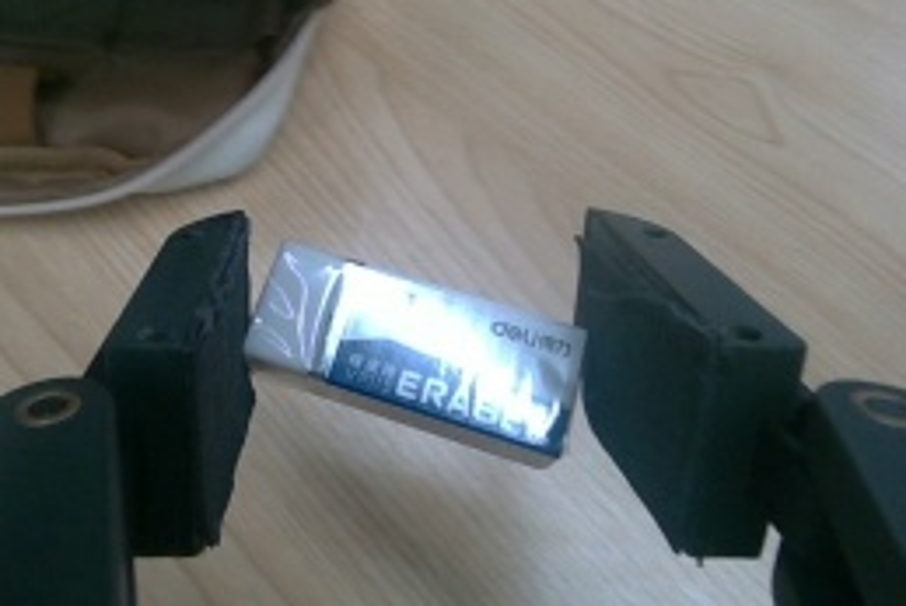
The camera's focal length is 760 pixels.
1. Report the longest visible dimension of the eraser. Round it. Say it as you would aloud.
Four centimetres.
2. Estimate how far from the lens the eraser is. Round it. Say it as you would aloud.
Nine centimetres.
